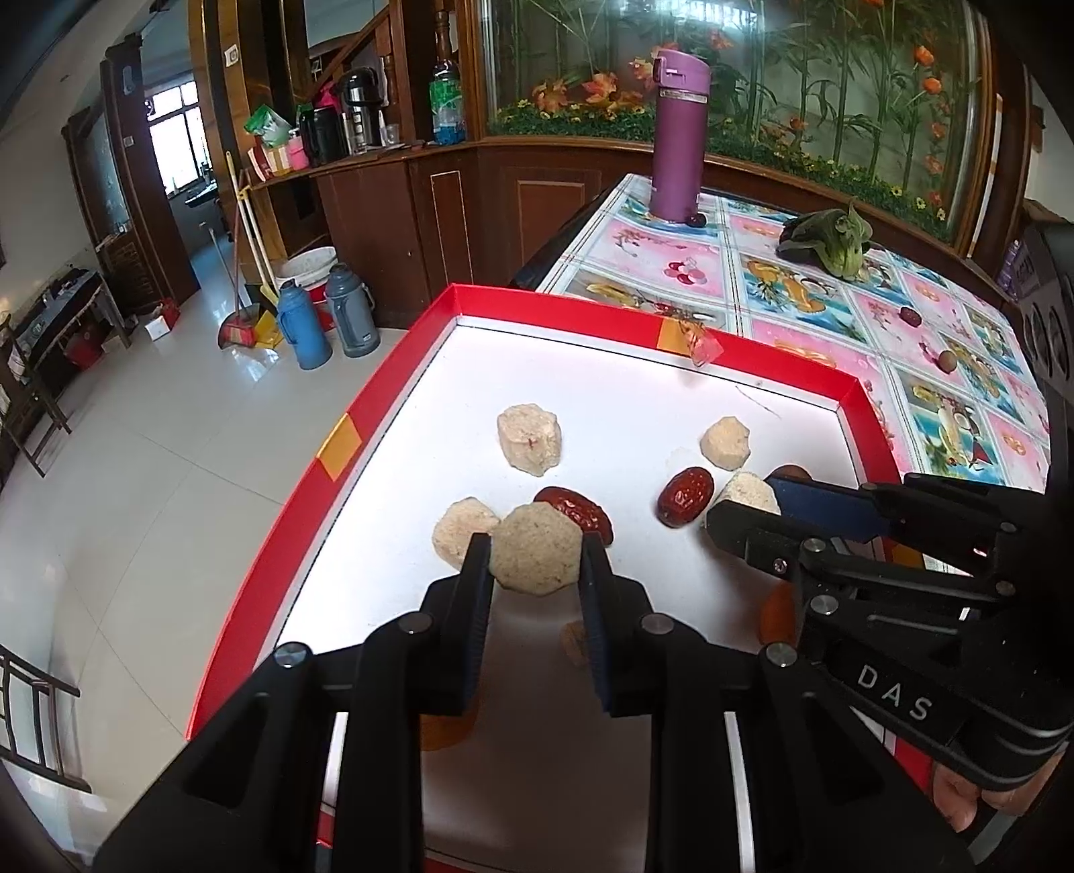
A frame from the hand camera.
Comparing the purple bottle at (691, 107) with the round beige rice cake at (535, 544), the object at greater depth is the purple bottle.
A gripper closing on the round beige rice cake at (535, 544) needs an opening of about 22 millimetres.
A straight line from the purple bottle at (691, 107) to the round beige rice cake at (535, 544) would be 480 millimetres long.
